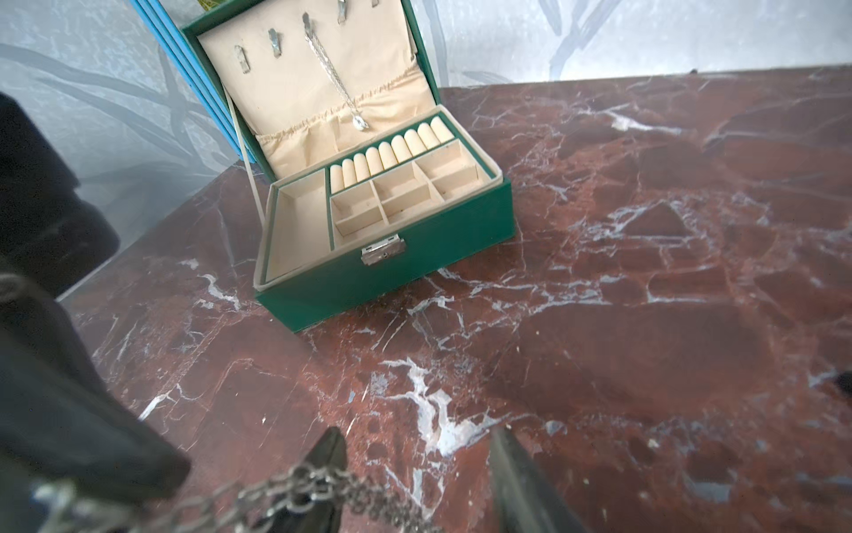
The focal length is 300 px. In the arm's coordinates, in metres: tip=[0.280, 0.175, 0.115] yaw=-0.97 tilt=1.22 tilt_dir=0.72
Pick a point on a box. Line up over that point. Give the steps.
Box: pixel (388, 200)
Where the gripper would land: (476, 495)
Error right in the image ≈ -0.046 m
Error up in the image ≈ 0.205 m
Image right, in the arm's axes = (cos(yaw), sin(yaw)) = (cos(-0.97), sin(-0.97)) = (0.565, -0.825)
Image up, in the arm's axes = (-sin(yaw), cos(yaw)) = (0.825, 0.565)
Move = error right * image right + error up * image up = -0.046 * (0.565, -0.825) + 0.205 * (0.825, 0.565) = (0.143, 0.154) m
Target = tip + move = (0.280, 0.175) + (0.143, 0.154) = (0.423, 0.329) m
Length of the move = sqrt(0.143^2 + 0.154^2) = 0.210 m
Lined up before the move (within 0.02 m)? 0.210 >= 0.02, so no
